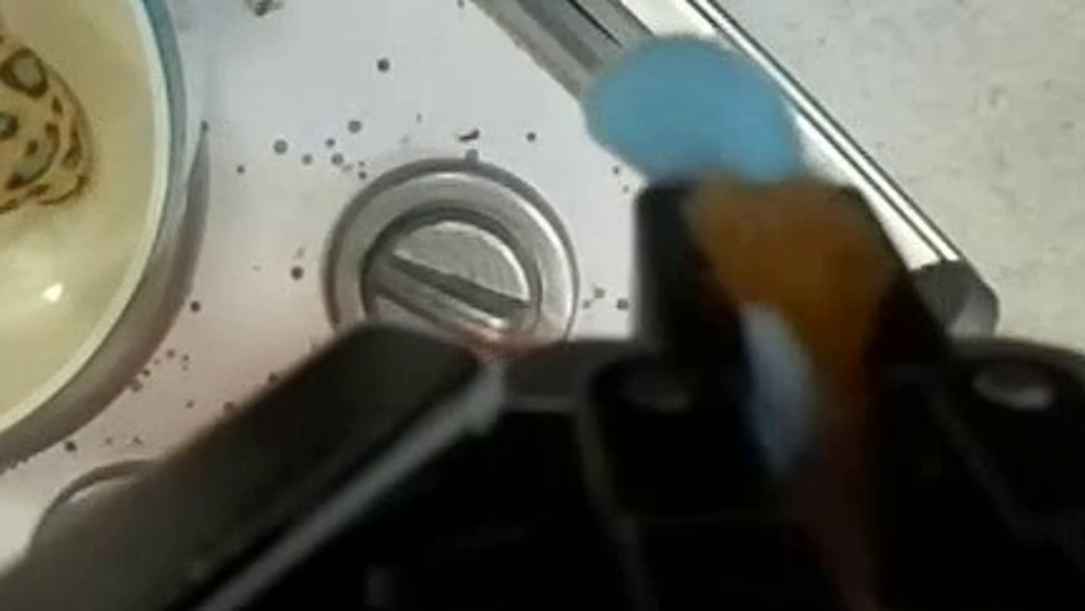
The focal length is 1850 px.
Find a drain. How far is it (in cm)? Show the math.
Location: (450, 243)
Opposite edges: (333, 231), (574, 270)
Span in pixels = √((574 − 333)² + (270 − 231)²) = 244 px
Physical span ≈ 5.1 cm
Depth = focal length × physical span ÷ span in pixels = 1850 × 5.1 ÷ 244 = 38.7 cm
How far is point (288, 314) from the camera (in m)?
0.40
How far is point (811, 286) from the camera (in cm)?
14.6
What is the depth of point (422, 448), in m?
0.12
